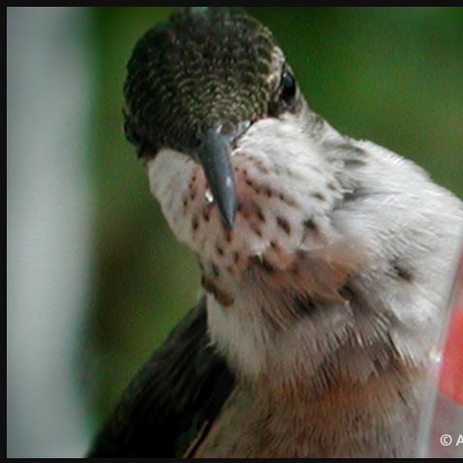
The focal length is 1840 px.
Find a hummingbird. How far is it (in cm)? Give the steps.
Pixel: (278, 260)
Endpoints: (220, 8), (324, 453)
Size in pixels = sqrt((324 - 220)^2 + (453 - 8)^2) = 457 px
Actual size: about 5.0 cm
Distance from the camera = focal length * actual size / size in pixels = 1840 * 5.0 / 457 = 20.1 cm
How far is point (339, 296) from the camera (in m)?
0.200
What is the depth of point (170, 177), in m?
0.194
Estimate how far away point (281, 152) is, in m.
0.193
